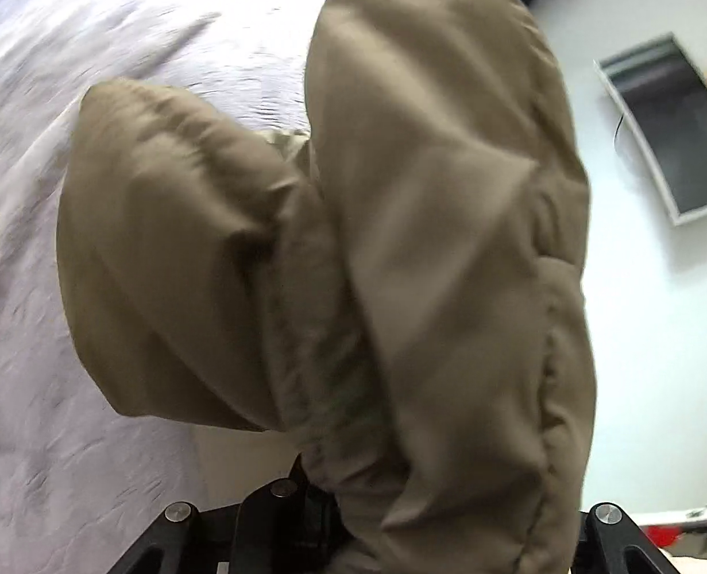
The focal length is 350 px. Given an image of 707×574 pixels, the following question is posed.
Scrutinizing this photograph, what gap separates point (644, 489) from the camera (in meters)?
0.93

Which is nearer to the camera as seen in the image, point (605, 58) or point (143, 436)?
point (143, 436)

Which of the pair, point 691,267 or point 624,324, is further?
point 624,324

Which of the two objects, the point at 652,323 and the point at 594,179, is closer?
the point at 652,323

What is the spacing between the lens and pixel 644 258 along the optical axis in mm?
991

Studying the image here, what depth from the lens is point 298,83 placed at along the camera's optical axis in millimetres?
456

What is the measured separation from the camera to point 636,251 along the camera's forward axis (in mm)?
1017

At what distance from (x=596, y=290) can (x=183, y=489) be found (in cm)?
144.4

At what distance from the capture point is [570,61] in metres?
1.10

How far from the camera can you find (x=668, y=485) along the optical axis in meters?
0.84

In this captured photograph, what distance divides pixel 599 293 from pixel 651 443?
67.0 cm

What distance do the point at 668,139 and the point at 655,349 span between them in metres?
0.79

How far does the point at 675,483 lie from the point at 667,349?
0.59 m

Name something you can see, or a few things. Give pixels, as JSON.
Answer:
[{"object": "framed dark panel", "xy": [684, 128]}, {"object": "pale lilac bedsheet", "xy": [47, 225]}, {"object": "large khaki padded jacket", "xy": [420, 237]}]

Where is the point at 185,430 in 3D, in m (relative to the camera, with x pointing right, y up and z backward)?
(-0.141, -0.111, -0.251)

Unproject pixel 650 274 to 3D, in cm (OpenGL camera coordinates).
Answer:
(107.6, 8.6, -97.3)

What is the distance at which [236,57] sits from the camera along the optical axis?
406 mm

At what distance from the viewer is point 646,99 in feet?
2.76
